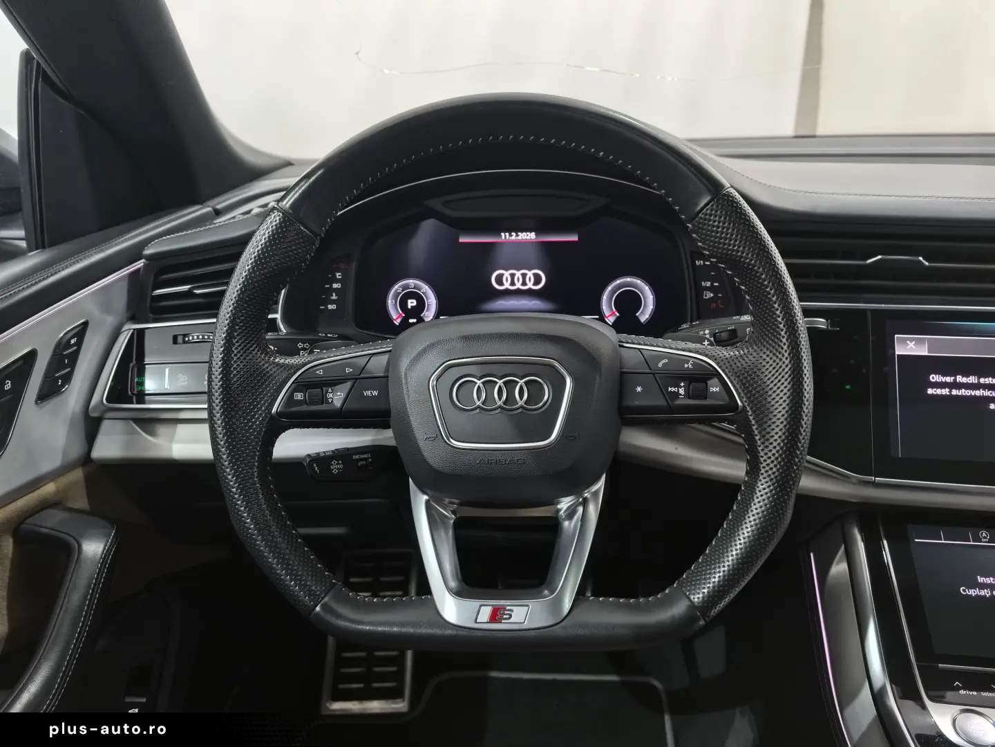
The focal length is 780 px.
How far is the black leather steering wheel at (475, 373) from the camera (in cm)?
49.2
